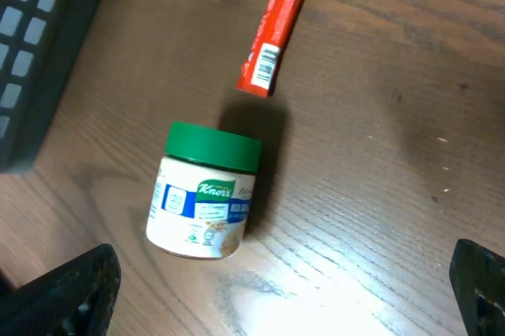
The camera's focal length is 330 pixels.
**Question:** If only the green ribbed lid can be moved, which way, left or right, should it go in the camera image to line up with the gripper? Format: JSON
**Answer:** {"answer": "right"}

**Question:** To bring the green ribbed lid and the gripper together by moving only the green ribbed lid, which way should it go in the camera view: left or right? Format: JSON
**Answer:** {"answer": "right"}

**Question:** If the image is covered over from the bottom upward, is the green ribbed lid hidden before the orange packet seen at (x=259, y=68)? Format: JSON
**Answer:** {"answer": "yes"}

